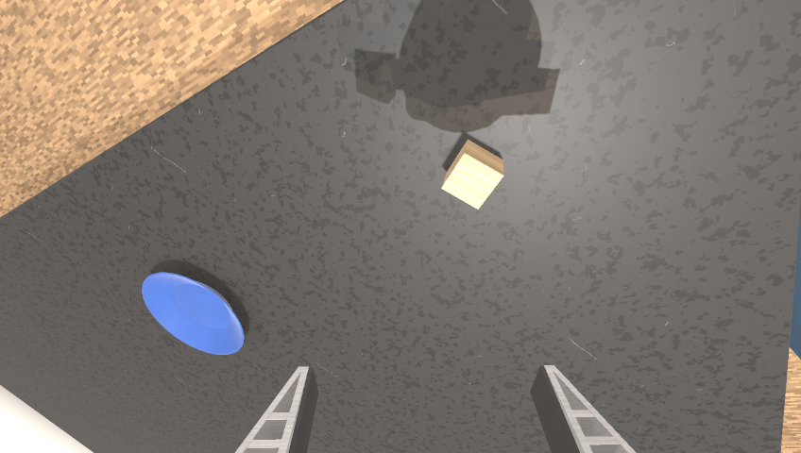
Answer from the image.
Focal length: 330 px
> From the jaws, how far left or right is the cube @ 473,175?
Best guess: 5.1cm right.
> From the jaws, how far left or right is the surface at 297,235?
Best guess: 12.3cm left.
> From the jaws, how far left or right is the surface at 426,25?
Best guess: 1.4cm right.
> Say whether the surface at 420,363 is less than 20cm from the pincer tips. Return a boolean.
false
